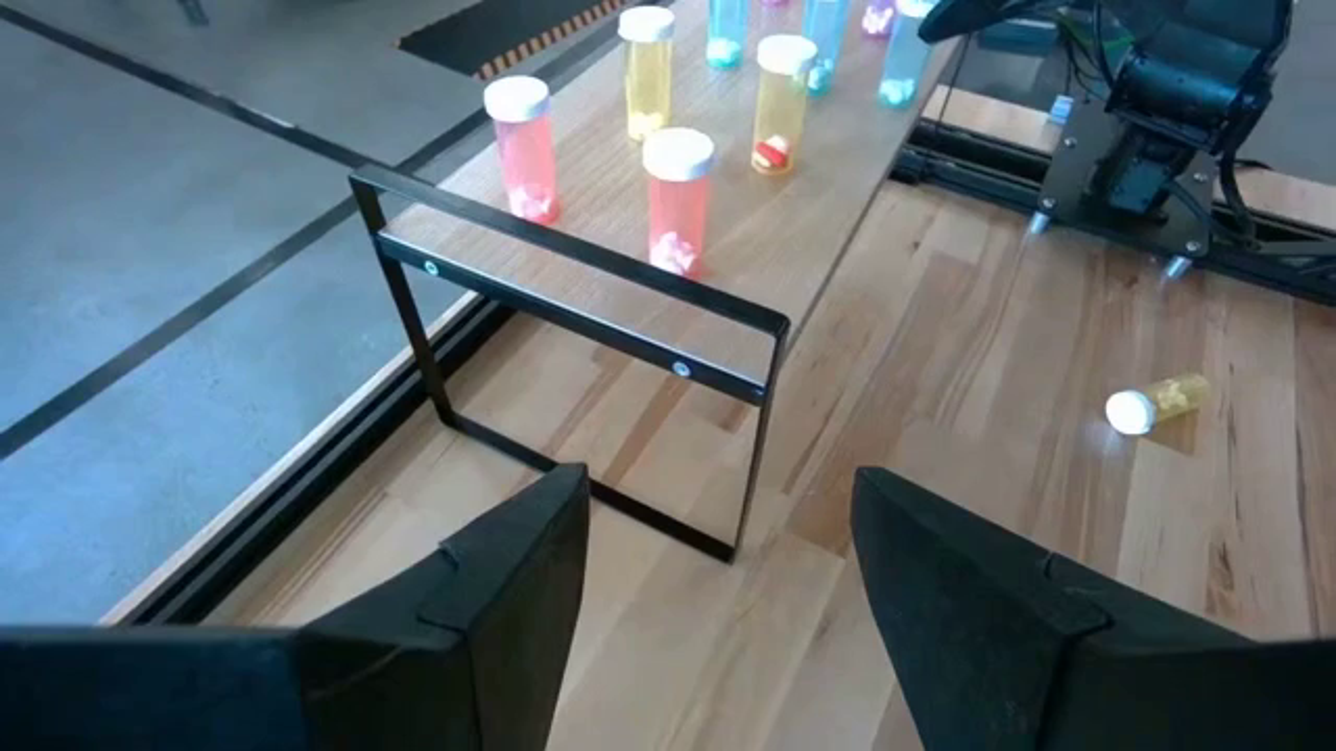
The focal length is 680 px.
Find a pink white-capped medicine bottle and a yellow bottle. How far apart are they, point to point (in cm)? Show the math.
Pink white-capped medicine bottle: at (679, 147), depth ≈ 25.3 cm
Yellow bottle: at (652, 103), depth ≈ 35.9 cm
Offset in the image plane ≈ 6.2 cm
Depth offset = 35.9 − 25.3 = 10.6 cm
Straight-line distance = √(offset in the image plane² + depth offset²) = √(6.2² + 10.6²) = 12.3 cm
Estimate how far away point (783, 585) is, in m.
0.361
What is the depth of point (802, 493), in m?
0.396
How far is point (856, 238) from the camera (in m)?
0.548
